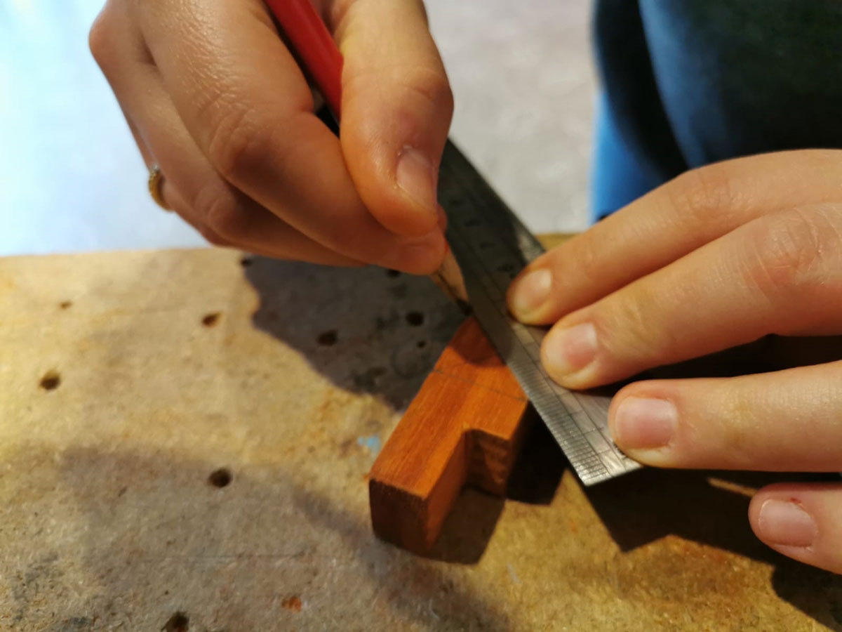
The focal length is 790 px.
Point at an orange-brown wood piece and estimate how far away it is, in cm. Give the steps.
Pixel: (448, 442)
Edge pixels: (392, 541), (497, 355)
Size in the image = √((497 - 392)² + (541 - 355)²) = 214 px
Physical size ≈ 3.9 cm
Distance from the camera = focal length · physical size / size in the image = 790 · 3.9 / 214 = 14.4 cm
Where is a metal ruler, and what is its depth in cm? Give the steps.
Pixel: (517, 341)
Edge pixels: (446, 147), (598, 480)
Size in the image = √((598 - 446)² + (480 - 147)²) = 366 px
Physical size ≈ 7.8 cm
Distance from the camera = focal length · physical size / size in the image = 790 · 7.8 / 366 = 16.8 cm
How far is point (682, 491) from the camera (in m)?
0.152
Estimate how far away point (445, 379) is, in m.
0.155
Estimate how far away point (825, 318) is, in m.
0.138
